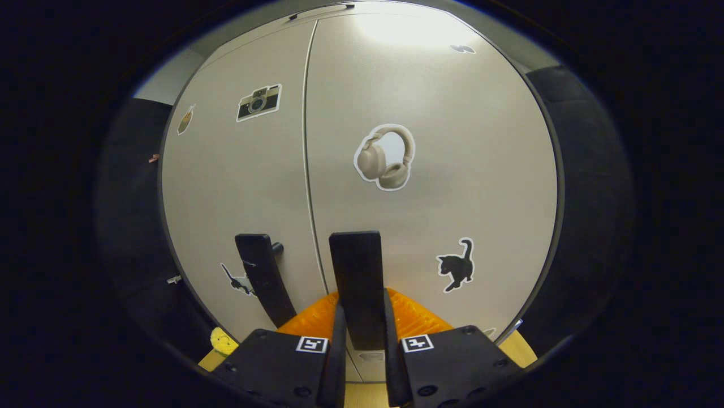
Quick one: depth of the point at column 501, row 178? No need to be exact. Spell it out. Five inches.
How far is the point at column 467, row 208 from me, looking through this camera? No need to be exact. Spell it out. Five inches.
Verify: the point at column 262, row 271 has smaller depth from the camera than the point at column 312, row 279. Yes.
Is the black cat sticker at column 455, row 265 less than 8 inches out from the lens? Yes.
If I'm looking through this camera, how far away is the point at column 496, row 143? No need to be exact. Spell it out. Five inches.
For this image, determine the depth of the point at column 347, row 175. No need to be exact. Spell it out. Five inches.
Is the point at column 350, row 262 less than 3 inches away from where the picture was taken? No.
